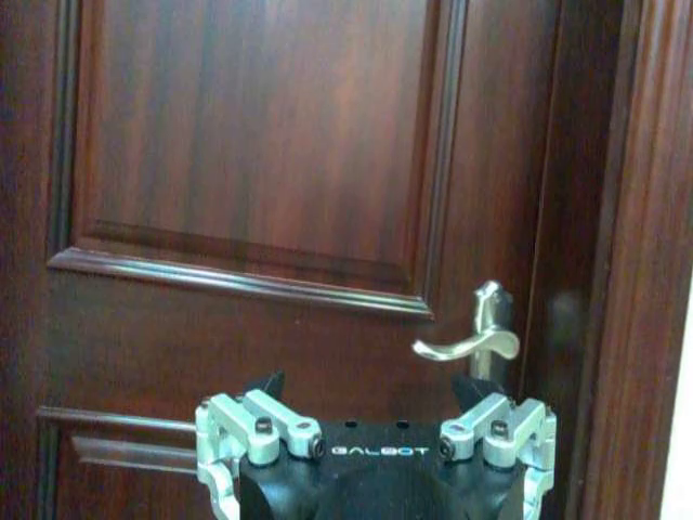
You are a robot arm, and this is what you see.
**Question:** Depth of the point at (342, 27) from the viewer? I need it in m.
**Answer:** 0.404 m.

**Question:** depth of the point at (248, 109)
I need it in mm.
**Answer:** 402 mm.

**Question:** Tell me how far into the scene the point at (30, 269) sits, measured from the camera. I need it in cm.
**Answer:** 39.3 cm.

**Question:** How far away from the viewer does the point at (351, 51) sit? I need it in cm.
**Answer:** 40.5 cm.

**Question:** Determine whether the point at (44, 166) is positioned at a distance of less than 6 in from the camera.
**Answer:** No.

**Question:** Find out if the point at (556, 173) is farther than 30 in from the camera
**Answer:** No.

